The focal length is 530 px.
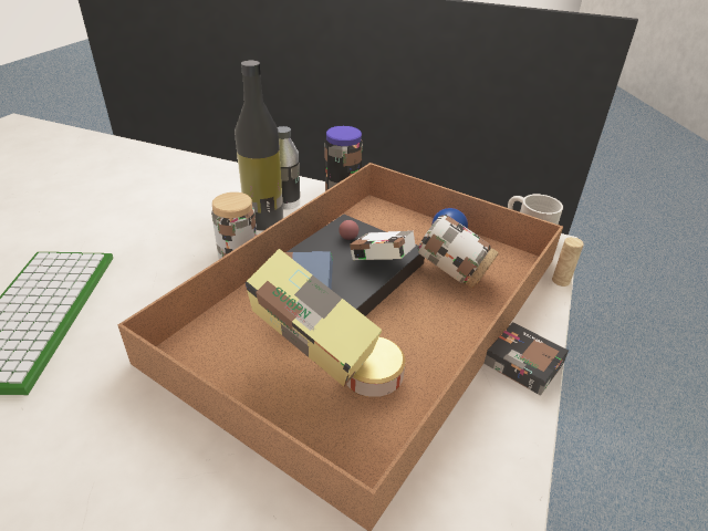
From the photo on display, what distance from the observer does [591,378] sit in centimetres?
194.6

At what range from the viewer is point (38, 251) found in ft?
2.99

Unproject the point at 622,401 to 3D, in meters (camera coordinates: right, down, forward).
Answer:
(0.951, 0.481, 1.868)

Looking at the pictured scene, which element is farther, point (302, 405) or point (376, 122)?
point (376, 122)

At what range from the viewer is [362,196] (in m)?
1.10

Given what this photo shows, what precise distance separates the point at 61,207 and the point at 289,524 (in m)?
0.82

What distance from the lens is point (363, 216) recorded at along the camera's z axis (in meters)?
1.05

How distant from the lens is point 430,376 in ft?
2.38

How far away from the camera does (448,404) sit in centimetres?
65.1

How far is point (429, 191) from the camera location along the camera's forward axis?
1031mm

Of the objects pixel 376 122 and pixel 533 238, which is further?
pixel 376 122

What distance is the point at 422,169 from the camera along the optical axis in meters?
1.43

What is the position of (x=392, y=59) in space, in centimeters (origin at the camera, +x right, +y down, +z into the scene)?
(9.4, -50.8, 129.7)

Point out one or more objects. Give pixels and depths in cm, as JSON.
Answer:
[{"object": "box", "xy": [526, 357], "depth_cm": 72.3}, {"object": "keyboard", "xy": [42, 312], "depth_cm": 78.8}, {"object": "bottle", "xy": [259, 151], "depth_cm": 91.2}, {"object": "jar", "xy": [457, 250], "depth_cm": 83.4}]

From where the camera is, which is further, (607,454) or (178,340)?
(607,454)

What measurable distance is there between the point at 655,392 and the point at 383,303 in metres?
1.54

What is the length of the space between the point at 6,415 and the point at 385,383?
1.570 feet

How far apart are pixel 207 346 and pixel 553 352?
0.49 metres
